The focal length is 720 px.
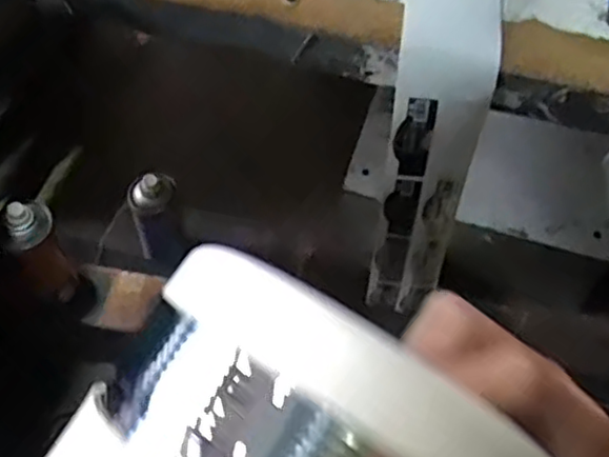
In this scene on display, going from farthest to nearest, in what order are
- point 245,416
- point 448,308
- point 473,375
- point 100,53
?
point 100,53, point 448,308, point 473,375, point 245,416

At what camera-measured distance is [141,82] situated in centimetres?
117.2

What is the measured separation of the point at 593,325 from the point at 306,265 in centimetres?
42.2

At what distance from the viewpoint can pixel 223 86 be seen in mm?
1148

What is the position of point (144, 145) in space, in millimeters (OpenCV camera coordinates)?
(-274, -142, 1232)

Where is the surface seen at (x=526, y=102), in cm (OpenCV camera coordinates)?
(16.0, -9.1, 52.0)

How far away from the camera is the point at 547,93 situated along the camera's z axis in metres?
0.50

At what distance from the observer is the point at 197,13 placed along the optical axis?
539mm

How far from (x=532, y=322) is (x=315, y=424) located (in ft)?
3.02

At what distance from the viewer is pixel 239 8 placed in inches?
20.53

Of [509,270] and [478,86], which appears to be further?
[509,270]

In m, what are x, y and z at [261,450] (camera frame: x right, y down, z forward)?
(-0.012, 0.061, 0.199)

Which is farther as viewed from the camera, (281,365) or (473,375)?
(473,375)

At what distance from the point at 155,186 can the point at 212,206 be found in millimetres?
374

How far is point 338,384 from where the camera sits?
0.20 metres

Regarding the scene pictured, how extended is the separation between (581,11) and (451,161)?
5.69 inches

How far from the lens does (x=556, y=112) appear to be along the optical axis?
0.52 meters

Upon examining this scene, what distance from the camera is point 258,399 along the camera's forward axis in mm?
202

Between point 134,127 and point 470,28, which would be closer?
point 470,28

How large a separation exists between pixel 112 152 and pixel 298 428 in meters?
1.11

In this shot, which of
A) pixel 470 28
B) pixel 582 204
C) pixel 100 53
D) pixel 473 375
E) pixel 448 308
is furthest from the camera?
pixel 100 53

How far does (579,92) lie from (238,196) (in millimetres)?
804

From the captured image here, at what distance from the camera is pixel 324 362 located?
0.20 m
